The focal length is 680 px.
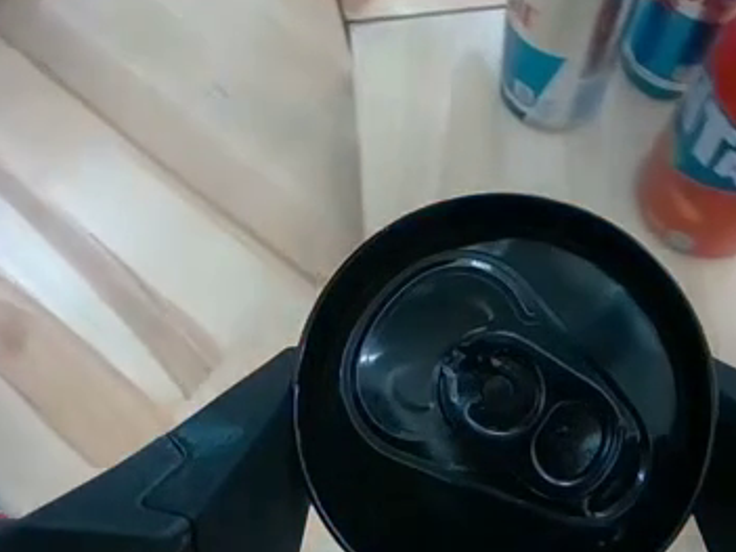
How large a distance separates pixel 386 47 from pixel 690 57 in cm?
15.0

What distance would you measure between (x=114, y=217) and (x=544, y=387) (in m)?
0.355

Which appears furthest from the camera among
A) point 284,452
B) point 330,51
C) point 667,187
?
point 330,51

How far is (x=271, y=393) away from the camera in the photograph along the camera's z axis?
0.089m

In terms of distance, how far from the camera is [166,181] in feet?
1.314

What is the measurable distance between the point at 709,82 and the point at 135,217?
0.305 metres

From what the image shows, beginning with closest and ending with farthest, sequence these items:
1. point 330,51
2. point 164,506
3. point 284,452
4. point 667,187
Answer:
point 164,506, point 284,452, point 667,187, point 330,51

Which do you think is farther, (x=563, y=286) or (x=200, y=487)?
(x=563, y=286)

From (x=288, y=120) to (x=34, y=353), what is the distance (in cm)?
18.6

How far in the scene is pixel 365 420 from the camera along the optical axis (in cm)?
9.1

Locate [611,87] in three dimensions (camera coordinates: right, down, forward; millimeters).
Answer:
(122, -95, 330)

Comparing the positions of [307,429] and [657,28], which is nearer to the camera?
[307,429]

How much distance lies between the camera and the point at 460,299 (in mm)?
94

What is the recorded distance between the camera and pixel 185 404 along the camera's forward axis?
0.364 m

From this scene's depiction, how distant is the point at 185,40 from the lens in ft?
1.392

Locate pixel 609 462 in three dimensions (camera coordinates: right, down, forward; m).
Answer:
(0.031, 0.024, 0.084)

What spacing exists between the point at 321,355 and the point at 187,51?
373mm

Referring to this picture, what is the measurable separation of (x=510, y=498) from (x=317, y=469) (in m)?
0.025

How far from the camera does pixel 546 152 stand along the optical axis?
1.070 feet

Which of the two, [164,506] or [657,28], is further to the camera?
[657,28]

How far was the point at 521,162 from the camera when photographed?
327 mm

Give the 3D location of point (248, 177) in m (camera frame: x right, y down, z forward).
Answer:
(-0.066, -0.056, 0.394)

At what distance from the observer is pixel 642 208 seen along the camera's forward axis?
0.307 m
